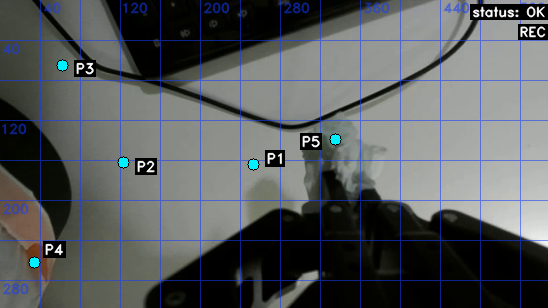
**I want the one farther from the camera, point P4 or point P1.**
point P1

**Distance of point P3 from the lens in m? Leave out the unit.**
0.248

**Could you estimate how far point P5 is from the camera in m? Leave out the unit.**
0.157

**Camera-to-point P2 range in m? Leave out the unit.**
0.282

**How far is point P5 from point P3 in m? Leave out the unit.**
0.209

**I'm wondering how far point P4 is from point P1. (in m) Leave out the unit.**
0.160

